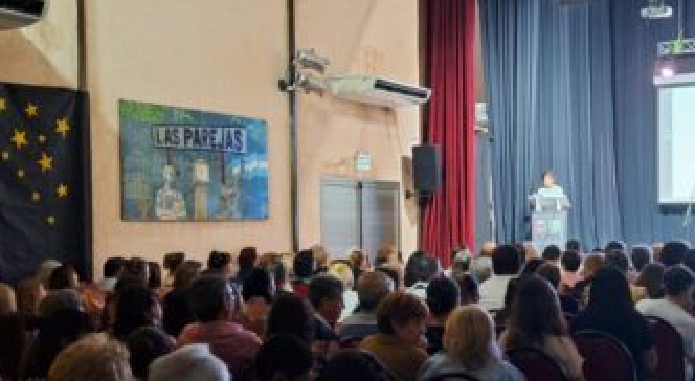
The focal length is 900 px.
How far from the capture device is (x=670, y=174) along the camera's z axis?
45.5 feet

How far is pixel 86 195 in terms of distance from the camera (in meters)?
8.25

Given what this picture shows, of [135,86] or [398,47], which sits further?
[398,47]

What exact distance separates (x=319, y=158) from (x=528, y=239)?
15.2 feet

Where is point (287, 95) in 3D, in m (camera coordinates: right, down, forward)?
(-0.68, -1.10, 10.70)

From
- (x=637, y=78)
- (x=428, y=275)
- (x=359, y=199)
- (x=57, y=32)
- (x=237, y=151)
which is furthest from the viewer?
(x=637, y=78)

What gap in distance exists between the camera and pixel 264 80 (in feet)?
34.0

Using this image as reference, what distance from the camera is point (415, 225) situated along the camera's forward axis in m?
13.3

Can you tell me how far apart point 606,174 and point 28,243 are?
981cm

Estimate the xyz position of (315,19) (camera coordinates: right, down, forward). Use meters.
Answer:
(-0.38, -2.06, 11.22)

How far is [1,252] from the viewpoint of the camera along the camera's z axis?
756cm

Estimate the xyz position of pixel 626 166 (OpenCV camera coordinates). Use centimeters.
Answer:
(457, -39, 1463)

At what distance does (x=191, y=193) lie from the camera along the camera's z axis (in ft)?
30.5

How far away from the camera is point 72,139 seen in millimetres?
8191

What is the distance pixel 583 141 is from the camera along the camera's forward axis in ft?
48.8

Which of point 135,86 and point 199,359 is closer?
point 199,359

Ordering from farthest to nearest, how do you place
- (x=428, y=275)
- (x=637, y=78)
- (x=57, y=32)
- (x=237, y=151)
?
1. (x=637, y=78)
2. (x=237, y=151)
3. (x=57, y=32)
4. (x=428, y=275)

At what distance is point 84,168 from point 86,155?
0.38 feet

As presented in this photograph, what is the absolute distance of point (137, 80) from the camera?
887 cm

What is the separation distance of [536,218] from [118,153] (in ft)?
22.2

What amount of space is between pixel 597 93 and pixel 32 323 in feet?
40.1

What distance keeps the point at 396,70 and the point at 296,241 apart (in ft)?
11.5

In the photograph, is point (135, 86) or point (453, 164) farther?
point (453, 164)
